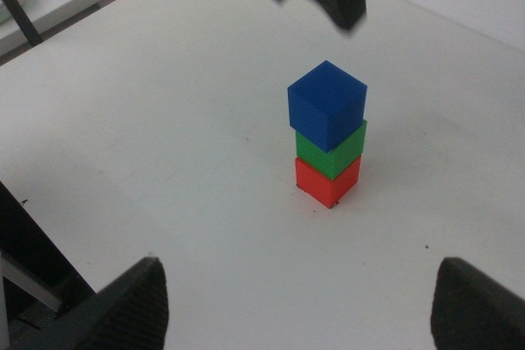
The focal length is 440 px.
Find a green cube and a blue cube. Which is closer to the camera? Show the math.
Green cube: pixel (331, 161), depth ~ 41.7 cm
Blue cube: pixel (327, 95), depth ~ 37.2 cm
Depths: 37.2 < 41.7
Closer: blue cube
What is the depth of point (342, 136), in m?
0.400
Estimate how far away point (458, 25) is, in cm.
63.5
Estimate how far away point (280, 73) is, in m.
0.600
